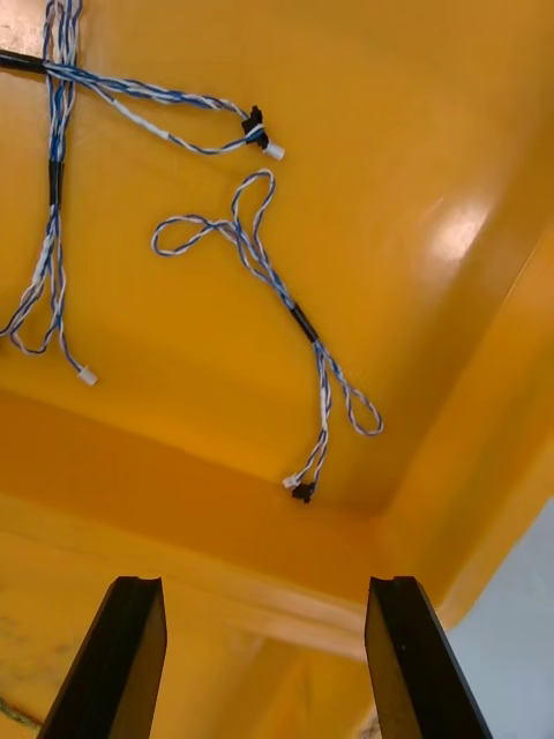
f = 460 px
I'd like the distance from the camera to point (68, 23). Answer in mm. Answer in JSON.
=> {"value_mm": 171}
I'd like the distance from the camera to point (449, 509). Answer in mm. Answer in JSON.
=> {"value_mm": 211}
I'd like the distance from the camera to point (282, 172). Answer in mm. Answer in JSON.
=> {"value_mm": 197}
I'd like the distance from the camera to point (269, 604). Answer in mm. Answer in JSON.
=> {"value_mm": 189}
